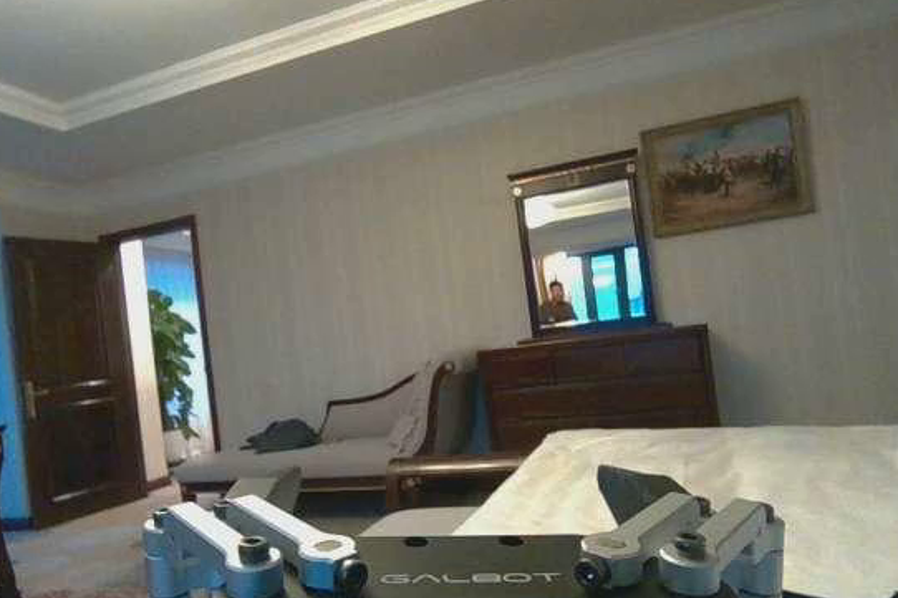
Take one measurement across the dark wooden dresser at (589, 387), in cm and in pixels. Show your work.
Real size ≈ 111.0 cm
Opposite edges: (485, 401), (712, 371)
Size in pixels = √((712 − 485)² + (401 − 371)²) = 229 px
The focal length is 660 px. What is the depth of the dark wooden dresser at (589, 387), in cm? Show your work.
Distance from the camera = focal length × real size / size in pixels = 660 × 111.0 / 229 = 319.9 cm
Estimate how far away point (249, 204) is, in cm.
448.0
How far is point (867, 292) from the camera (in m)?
3.242
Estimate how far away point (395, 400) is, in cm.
404.8
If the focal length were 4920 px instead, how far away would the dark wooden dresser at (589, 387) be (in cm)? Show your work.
Distance from the camera = focal length × real size / size in pixels = 4920 × 111.0 / 229 = 2384.8 cm
